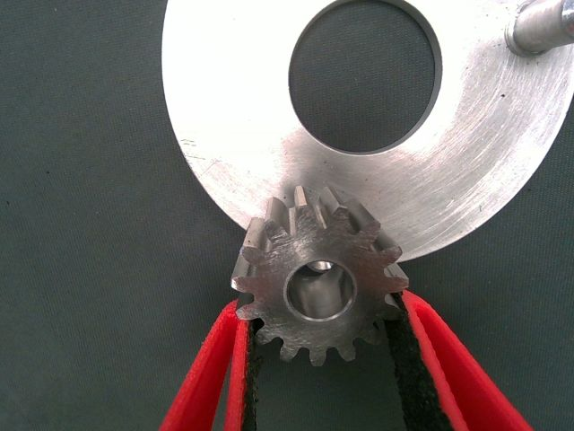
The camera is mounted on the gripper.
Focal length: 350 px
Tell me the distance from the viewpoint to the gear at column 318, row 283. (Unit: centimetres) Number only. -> 9.1
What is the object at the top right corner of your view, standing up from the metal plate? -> A metal pin
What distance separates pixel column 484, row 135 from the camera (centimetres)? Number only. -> 11.8
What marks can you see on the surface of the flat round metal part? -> It has fine scratches and small scuffs on its shiny surface.
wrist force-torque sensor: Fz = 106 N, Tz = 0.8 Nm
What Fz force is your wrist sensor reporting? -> 106 N
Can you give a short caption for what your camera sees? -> Gripper holding a gear near a metal disc
